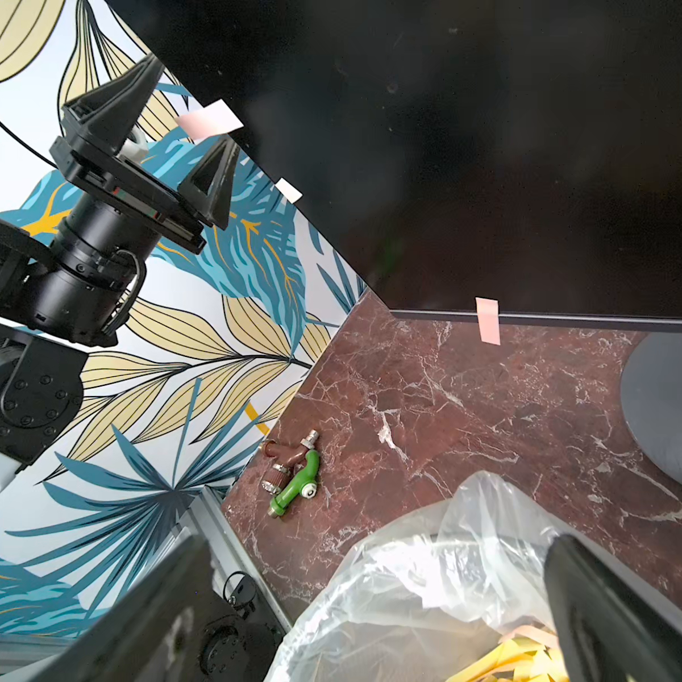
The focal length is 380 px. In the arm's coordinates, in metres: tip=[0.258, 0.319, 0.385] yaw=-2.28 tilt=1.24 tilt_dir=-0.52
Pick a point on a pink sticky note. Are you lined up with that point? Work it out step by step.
Pink sticky note: at (486, 304)
Where the gripper would land if lowered straight down: (517, 625)
Gap right in the picture ≈ 0.017 m (as if seen from straight overhead; perspective puts the point's pixel left of the landing spot)
Gap up in the picture ≈ 0.226 m
Picture right, in the arm's axes = (cos(yaw), sin(yaw)) = (cos(-2.28), sin(-2.28)) = (-0.651, -0.759)
Picture up, in the arm's axes = (-sin(yaw), cos(yaw)) = (0.759, -0.651)
Move = gap right × picture right + gap up × picture up = 0.017 × (-0.651, -0.759) + 0.226 × (0.759, -0.651) = (0.160, -0.160) m
Goal = tip + move = (0.258, 0.319) + (0.160, -0.160) = (0.418, 0.159) m
Length of the move = √(0.160² + (-0.160)²) = 0.226 m
Lined up (within 0.02 m)? 0.226 ≥ 0.02, so no
